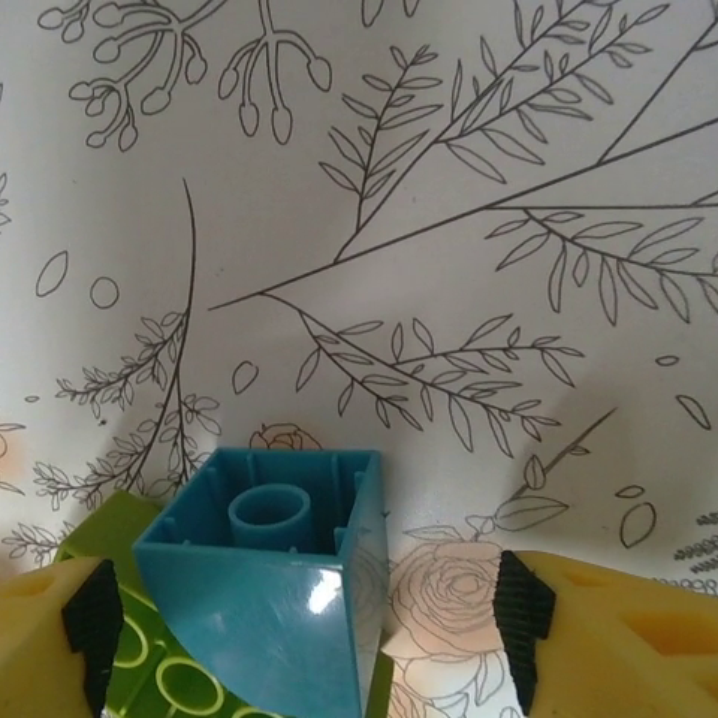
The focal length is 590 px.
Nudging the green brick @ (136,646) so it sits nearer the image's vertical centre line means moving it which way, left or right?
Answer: right
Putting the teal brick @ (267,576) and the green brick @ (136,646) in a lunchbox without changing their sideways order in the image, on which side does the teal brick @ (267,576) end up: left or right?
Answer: right
